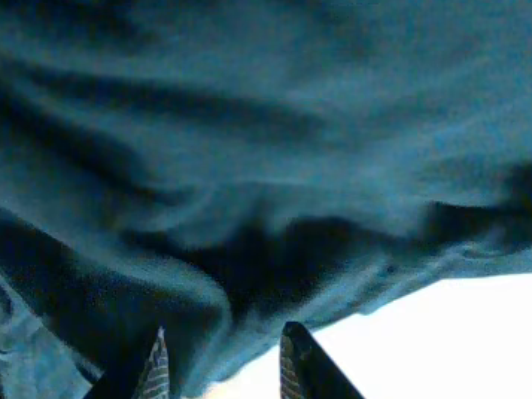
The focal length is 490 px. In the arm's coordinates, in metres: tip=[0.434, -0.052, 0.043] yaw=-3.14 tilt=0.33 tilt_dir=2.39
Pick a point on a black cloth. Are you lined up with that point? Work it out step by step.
Black cloth: pixel (251, 115)
Going straight down, the gripper lands at: (187, 210)
Offset right in the image ≈ 0.019 m
Offset up in the image ≈ 0.021 m
Image right, in the arm's axes = (cos(yaw), sin(yaw)) = (cos(-3.14), sin(-3.14)) = (-1.000, -0.002)
Image up, in the arm's axes = (-sin(yaw), cos(yaw)) = (0.002, -1.000)
Move = offset right · image right + offset up · image up = 0.019 · (-1.000, -0.002) + 0.021 · (0.002, -1.000) = (-0.019, -0.021) m
New position = tip + move = (0.434, -0.052) + (-0.019, -0.021) = (0.415, -0.073) m
Length of the move = √((-0.019)² + (-0.021)²) = 0.028 m
Lined up (within 0.02 m)? 0.028 ≥ 0.02, so no
